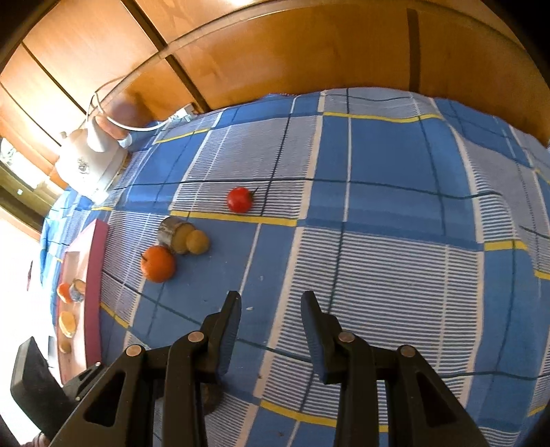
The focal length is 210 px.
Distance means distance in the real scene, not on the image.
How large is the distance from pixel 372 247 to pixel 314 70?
280mm

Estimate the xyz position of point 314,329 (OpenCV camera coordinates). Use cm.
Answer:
(1.9, 3.9, 8.6)

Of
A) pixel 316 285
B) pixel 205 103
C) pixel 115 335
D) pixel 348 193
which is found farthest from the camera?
pixel 205 103

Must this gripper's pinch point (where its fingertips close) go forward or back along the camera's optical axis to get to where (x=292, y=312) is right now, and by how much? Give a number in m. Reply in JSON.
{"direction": "forward", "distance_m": 0.027}

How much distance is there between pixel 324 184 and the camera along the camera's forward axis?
0.191m

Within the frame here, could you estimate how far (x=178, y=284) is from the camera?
0.664 ft

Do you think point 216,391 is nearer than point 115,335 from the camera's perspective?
Yes

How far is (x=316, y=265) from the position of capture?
16.5cm

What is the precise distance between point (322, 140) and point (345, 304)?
0.569ft

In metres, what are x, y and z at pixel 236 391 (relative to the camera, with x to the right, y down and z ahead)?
(-0.028, 0.125, 0.141)

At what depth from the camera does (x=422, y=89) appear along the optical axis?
0.653 feet

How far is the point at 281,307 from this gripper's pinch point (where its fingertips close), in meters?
0.037

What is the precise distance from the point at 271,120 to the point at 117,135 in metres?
0.519

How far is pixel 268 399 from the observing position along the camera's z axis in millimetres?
131

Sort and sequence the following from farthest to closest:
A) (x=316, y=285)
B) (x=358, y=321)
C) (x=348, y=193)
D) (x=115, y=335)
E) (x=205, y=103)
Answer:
(x=205, y=103) > (x=115, y=335) > (x=348, y=193) > (x=316, y=285) > (x=358, y=321)

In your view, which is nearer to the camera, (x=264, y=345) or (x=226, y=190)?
(x=264, y=345)

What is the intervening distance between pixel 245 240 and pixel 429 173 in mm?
196

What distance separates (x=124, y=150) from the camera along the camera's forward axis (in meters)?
0.377

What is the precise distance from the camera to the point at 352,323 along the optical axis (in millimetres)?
138

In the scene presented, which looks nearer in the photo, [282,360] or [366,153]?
[282,360]

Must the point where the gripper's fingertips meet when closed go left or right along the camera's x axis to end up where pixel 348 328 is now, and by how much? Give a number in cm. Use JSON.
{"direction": "right", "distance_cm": 5.6}

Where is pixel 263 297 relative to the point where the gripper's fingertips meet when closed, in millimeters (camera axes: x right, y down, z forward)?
(-7, 10, 40)

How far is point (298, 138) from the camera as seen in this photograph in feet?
0.743

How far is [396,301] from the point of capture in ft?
0.436

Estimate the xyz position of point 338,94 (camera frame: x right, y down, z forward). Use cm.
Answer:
(9.4, -20.3, 23.3)

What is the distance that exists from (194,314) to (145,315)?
7.4cm

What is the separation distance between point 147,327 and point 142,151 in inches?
15.01
